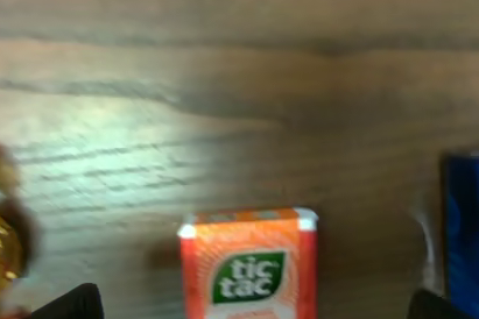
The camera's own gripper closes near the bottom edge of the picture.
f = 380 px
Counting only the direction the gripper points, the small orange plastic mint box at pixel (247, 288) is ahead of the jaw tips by 0.4in.
